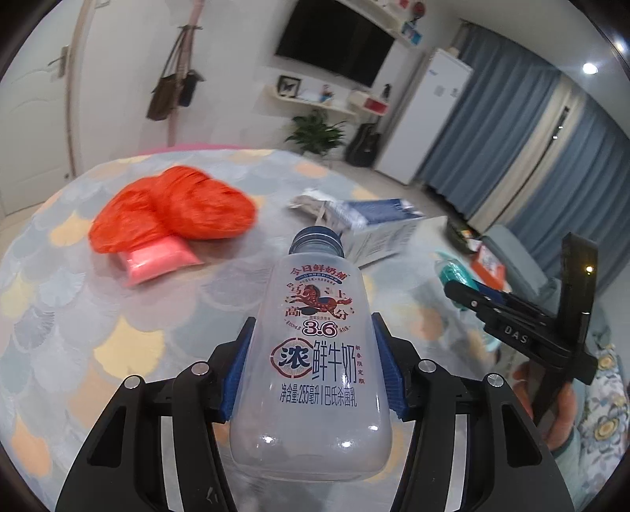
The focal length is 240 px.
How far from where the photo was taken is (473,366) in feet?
0.707

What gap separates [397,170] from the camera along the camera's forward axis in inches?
99.90

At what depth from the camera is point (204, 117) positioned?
4.342 ft

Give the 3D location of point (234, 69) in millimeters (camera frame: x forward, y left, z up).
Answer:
(1157, 532, 1258)

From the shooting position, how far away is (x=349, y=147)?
240.8cm

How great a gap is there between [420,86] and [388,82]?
34.3 centimetres

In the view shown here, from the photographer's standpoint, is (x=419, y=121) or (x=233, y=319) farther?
(x=419, y=121)

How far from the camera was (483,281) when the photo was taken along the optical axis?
1.022 m

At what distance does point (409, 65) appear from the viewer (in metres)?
1.852

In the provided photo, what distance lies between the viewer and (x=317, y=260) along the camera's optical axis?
0.422ft

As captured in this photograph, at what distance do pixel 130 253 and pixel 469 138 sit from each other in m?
3.093

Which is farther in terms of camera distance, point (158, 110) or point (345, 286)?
point (158, 110)

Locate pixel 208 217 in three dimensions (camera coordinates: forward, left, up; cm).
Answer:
(16.2, 7.8, 3.1)

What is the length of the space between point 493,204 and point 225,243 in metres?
2.904

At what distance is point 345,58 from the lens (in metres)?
1.449

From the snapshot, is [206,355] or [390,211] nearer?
[206,355]

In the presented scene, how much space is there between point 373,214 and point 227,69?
5.364 feet

